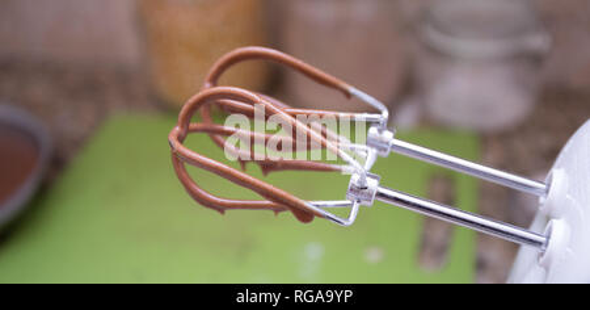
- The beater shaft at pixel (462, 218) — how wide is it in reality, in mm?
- Approx. 6 millimetres
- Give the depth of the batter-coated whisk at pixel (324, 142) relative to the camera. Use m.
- Approx. 0.353 metres
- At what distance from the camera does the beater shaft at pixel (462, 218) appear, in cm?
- Approx. 35.3 centimetres
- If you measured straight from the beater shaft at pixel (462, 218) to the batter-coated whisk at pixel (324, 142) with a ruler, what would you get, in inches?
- Approx. 2.6 inches
